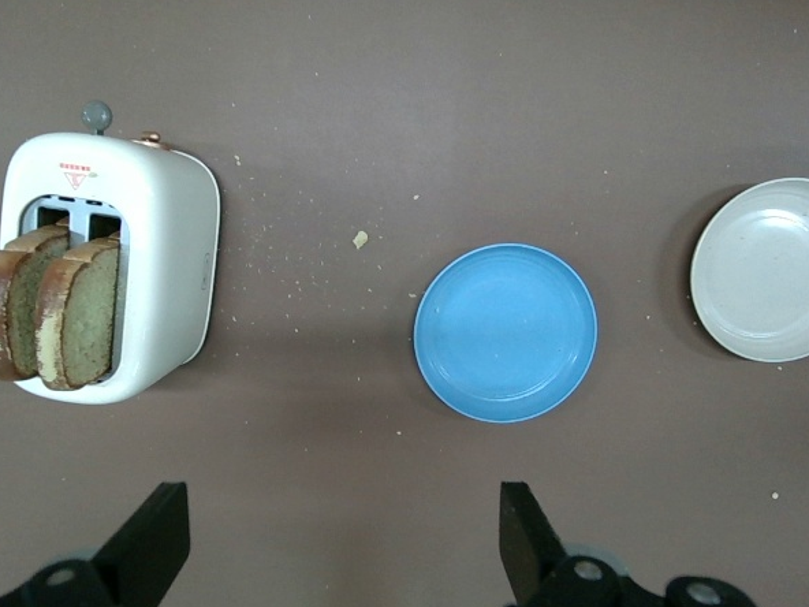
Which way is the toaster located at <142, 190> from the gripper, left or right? Pretty sure it's left.
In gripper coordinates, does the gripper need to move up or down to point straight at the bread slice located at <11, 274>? You'd move up.
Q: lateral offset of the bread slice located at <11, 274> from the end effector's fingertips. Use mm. 239 mm left or so.
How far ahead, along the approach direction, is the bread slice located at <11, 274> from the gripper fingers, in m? 0.197 m or so.
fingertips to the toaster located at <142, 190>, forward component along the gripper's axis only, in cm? Roughly 26.3 cm ahead of the tips.
